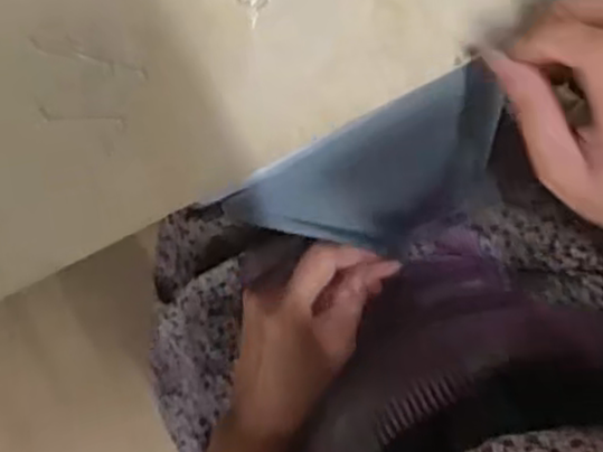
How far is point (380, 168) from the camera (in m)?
0.42
